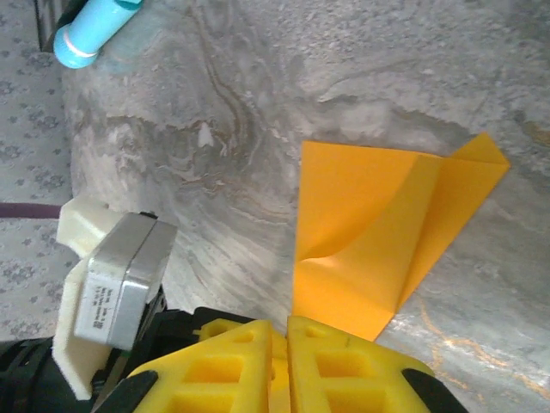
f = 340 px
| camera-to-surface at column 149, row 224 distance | 0.141 meters |
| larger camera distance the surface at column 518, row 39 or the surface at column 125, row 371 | the surface at column 125, row 371 |
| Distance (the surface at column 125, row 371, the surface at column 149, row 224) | 0.067 meters |
